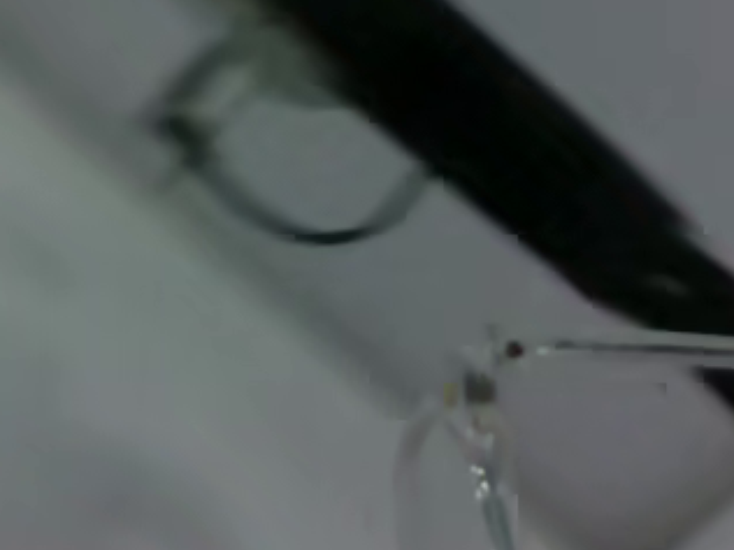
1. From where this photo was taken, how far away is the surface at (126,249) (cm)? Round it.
66 centimetres
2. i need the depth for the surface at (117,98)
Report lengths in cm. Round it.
75 centimetres
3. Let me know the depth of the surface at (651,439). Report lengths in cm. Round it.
84 centimetres
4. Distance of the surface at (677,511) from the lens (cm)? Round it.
86 centimetres
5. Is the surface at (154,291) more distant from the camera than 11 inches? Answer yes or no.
yes
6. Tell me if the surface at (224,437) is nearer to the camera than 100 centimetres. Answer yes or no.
yes
